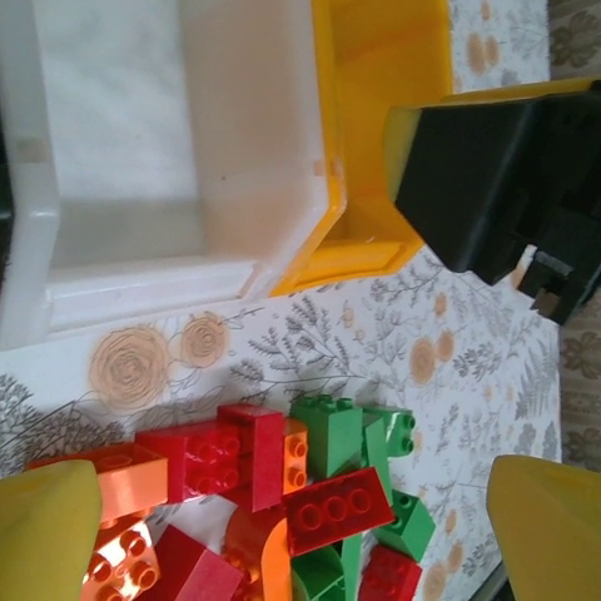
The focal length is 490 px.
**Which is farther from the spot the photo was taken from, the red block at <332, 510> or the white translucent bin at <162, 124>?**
red block

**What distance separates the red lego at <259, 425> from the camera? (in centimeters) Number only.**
24

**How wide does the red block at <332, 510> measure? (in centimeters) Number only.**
3

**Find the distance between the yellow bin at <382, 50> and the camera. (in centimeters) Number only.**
30

